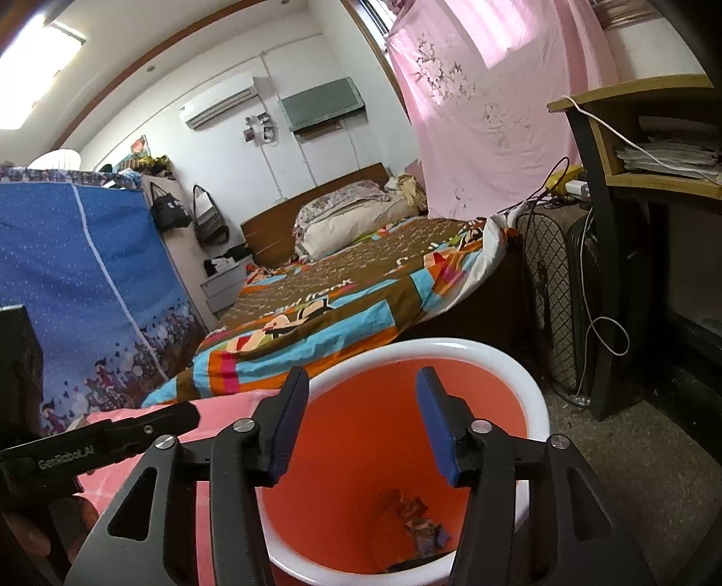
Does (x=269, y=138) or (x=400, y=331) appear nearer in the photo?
(x=400, y=331)

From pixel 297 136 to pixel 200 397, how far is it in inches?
96.74

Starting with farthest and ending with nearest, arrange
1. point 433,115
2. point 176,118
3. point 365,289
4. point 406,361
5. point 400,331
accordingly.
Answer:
point 176,118 > point 433,115 > point 365,289 > point 400,331 > point 406,361

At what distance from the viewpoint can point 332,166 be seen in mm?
2382

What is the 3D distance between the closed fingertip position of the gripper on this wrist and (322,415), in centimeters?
21.4

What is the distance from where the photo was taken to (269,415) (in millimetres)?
86

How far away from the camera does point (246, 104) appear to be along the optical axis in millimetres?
2068

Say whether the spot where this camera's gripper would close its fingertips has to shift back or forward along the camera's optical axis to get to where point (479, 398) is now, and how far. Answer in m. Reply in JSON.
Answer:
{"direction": "forward", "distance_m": 0.128}

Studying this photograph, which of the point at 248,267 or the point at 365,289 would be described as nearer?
the point at 365,289

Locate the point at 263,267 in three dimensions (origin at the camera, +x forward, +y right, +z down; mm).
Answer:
(2400, -855, -308)

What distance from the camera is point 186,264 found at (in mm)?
1964

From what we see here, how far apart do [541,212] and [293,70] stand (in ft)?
9.273

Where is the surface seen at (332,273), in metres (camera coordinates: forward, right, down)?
(1.335, -0.122, -0.132)

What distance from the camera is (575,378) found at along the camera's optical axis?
0.501 meters

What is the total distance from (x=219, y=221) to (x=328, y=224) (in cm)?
116.8

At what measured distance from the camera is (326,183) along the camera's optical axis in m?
2.355

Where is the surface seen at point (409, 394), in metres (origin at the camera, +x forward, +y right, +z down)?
(0.326, 0.063, 0.115)

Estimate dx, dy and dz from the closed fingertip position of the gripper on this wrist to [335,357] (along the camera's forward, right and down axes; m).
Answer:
(0.471, -0.049, 0.086)

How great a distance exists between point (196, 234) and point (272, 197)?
0.815 metres

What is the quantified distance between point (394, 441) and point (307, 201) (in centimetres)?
235.0

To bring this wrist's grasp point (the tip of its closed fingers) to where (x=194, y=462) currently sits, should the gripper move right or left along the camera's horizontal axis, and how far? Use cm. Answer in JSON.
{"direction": "left", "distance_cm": 5.2}

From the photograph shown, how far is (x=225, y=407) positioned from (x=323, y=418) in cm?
14.0

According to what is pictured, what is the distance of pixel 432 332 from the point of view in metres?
0.596

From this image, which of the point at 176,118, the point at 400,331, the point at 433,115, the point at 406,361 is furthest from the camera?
the point at 176,118

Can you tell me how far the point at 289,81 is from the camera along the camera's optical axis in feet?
6.739

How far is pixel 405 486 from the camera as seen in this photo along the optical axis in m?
0.368

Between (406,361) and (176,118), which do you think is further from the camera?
(176,118)
